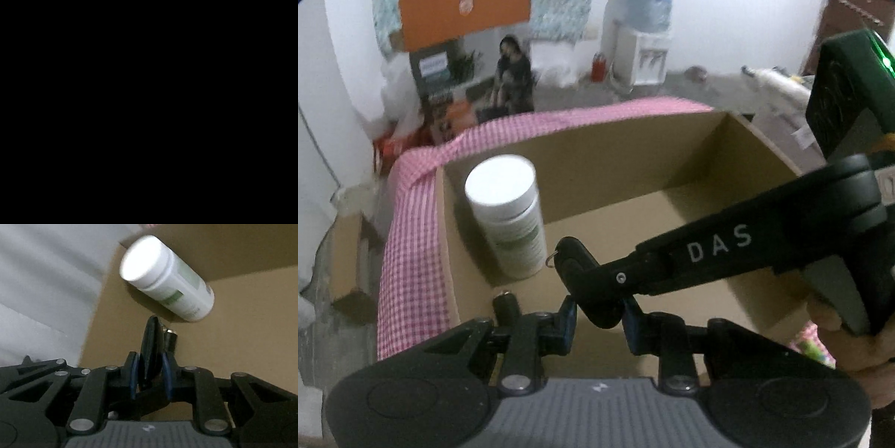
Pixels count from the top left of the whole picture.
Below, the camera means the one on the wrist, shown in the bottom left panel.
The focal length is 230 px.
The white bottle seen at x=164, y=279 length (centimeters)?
12.0 centimeters.
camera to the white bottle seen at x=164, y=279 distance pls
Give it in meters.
0.215 meters.
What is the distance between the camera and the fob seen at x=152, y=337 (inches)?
5.5 inches.
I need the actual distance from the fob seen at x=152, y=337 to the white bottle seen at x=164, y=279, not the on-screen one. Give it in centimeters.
8.8 centimeters.
